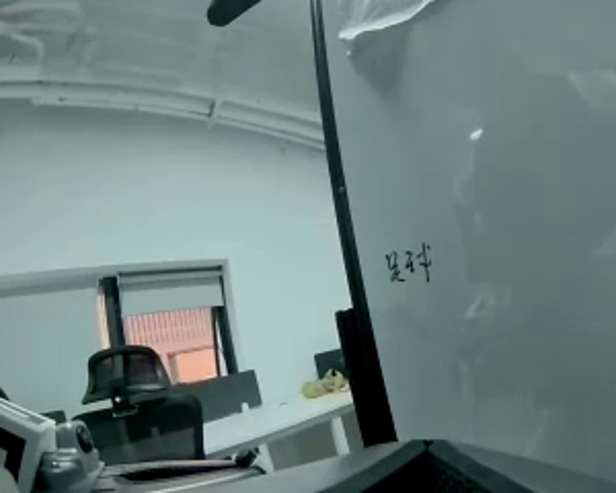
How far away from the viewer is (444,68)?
0.683ft

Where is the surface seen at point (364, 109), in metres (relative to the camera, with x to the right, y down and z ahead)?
(0.046, -0.128, 0.285)

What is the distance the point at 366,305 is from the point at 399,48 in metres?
0.231

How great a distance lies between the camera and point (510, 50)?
0.531 feet

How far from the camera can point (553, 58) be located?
13.7cm

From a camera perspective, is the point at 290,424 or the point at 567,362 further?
the point at 290,424

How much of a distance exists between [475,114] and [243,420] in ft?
6.626

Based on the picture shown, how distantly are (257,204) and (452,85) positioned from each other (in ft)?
8.180

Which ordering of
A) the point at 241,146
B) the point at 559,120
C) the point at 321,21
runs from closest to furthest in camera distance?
the point at 559,120 < the point at 321,21 < the point at 241,146

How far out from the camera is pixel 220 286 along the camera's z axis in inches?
96.56

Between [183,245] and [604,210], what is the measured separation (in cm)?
245.7

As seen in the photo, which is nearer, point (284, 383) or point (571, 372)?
point (571, 372)

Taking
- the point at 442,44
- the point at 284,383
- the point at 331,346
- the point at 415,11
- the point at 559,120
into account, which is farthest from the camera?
the point at 331,346

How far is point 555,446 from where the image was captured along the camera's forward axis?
12.3cm

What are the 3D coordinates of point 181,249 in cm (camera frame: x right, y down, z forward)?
(-90.0, 0.8, 232.7)

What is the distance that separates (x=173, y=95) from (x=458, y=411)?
2645 millimetres

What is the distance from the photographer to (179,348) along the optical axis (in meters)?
2.282

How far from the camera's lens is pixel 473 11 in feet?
0.611

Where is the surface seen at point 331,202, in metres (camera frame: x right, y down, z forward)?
(0.204, -0.403, 2.902)

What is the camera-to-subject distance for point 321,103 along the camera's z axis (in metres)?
0.350

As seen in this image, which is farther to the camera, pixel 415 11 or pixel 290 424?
pixel 290 424

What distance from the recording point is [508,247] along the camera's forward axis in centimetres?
16.3

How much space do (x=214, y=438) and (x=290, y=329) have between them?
3.410ft
